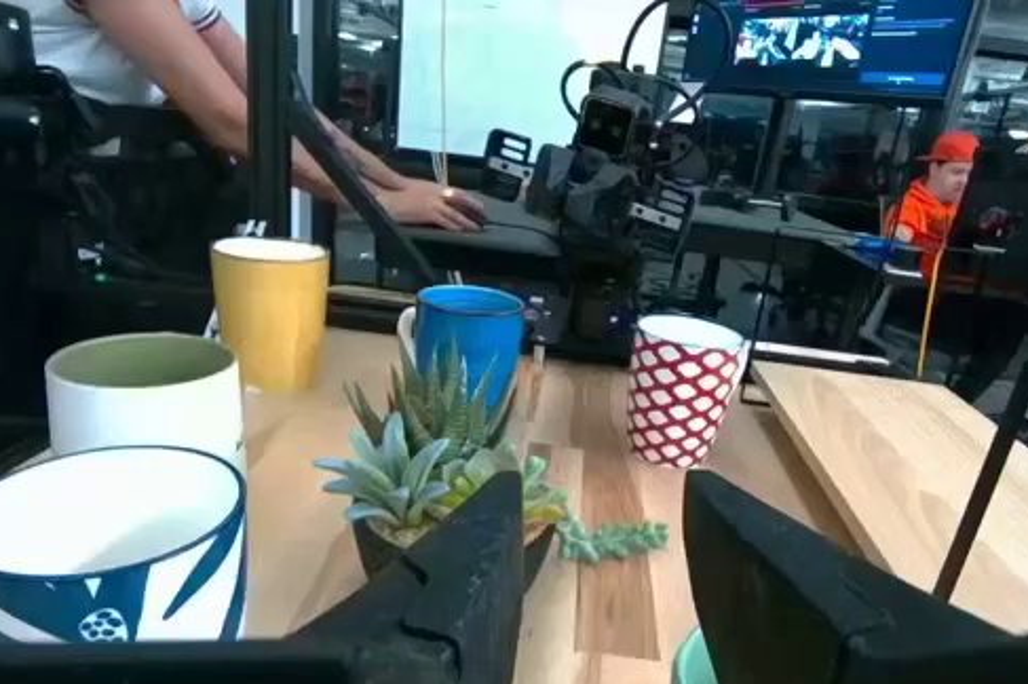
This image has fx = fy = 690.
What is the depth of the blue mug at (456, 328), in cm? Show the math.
Physical span ≈ 8.7 cm
Edge pixels: (418, 309), (518, 359)
Apparent span = √((518 - 418)² + (359 - 309)²) = 112 px
Distance from the camera = focal length × physical span / apparent span = 690 × 8.7 / 112 = 53.6 cm
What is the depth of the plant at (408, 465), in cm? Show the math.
Physical span ≈ 5.3 cm
Edge pixels: (347, 514), (442, 440)
Apparent span = √((442 - 347)² + (514 - 440)²) = 120 px
Distance from the camera = focal length × physical span / apparent span = 690 × 5.3 / 120 = 30.5 cm
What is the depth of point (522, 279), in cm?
106.0
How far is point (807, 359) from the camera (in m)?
0.81
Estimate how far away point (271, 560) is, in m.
0.38
